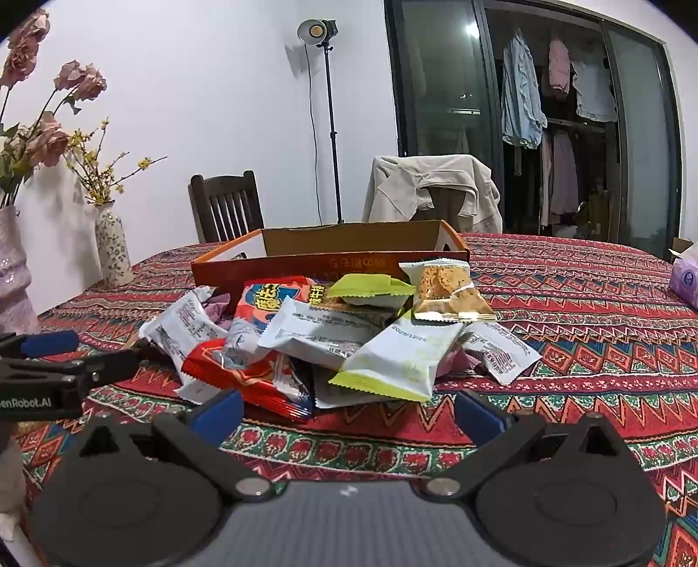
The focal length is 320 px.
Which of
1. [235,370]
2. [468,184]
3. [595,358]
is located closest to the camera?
[235,370]

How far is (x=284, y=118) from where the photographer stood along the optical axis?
1.50 m

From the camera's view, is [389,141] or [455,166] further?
[389,141]

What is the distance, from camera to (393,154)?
1.86m

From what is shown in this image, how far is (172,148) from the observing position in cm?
84.2

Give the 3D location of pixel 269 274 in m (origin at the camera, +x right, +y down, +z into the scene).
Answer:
(-0.090, -0.045, 0.353)

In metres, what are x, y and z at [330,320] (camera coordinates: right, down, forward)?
(-0.015, 0.004, 0.240)

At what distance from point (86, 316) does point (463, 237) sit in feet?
2.58

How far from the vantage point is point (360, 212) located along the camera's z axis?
1969 mm

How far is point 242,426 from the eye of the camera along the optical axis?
0.20 metres

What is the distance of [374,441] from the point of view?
18.8 cm

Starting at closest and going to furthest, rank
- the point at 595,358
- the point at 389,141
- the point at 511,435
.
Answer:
the point at 511,435 → the point at 595,358 → the point at 389,141

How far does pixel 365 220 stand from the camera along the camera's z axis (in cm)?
135.3

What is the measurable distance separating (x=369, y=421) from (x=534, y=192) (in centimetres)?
337.5

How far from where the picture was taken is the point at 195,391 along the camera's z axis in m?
0.23

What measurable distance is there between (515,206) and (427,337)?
3339 mm

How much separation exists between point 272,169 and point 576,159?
10.577 feet

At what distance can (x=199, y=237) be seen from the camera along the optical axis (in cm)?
102.7

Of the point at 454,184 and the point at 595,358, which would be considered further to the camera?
the point at 454,184

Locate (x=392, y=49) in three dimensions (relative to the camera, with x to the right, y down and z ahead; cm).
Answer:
(27.9, -172.3, 157.4)

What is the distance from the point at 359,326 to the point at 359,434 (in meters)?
0.08

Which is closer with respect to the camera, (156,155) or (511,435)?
(511,435)

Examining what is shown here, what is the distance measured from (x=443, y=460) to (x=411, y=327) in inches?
3.42
